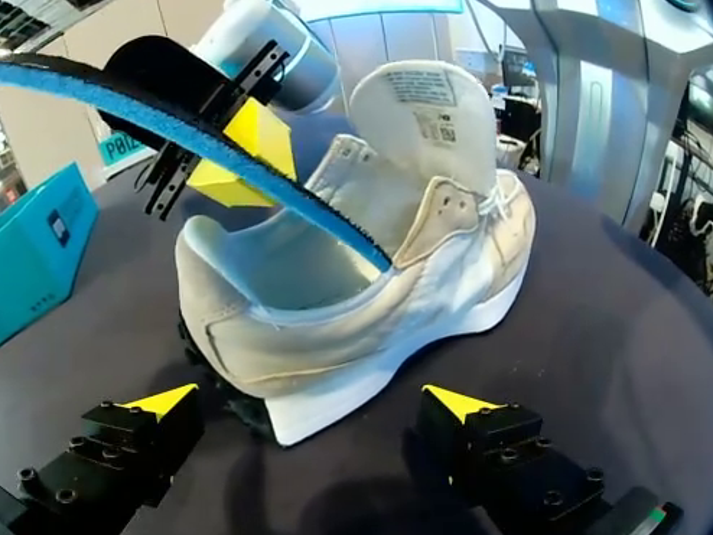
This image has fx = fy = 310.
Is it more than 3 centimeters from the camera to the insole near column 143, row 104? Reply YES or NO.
YES
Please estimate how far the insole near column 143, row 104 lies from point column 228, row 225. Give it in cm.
32.3
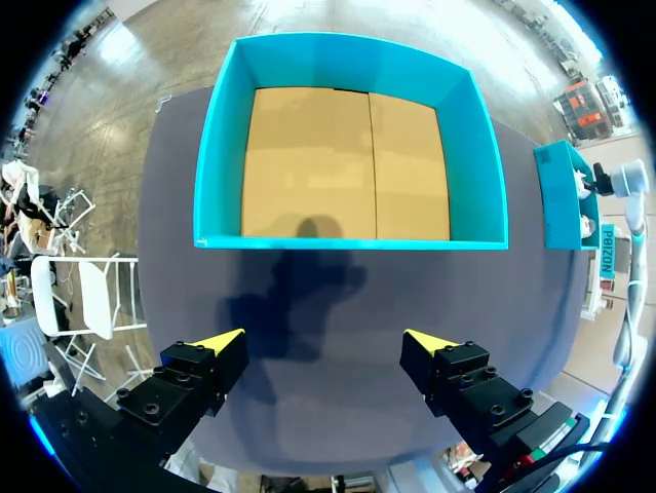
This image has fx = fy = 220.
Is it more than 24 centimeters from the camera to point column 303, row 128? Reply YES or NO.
YES
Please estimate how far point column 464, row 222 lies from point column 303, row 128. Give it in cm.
31.0
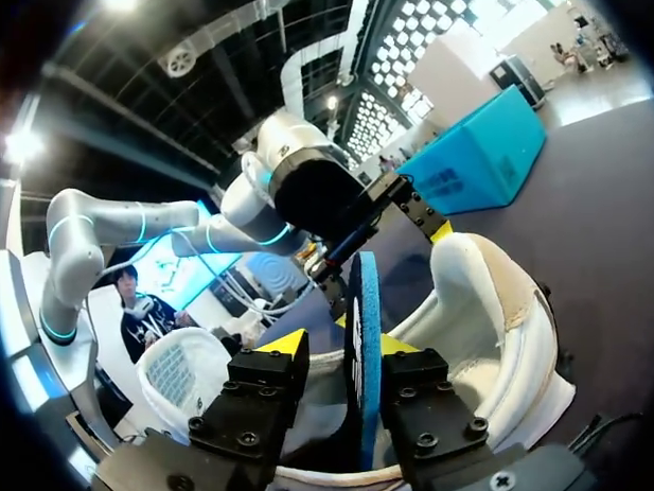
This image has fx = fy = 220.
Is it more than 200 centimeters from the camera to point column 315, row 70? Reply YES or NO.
YES
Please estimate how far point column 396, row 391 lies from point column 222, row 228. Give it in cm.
46.7
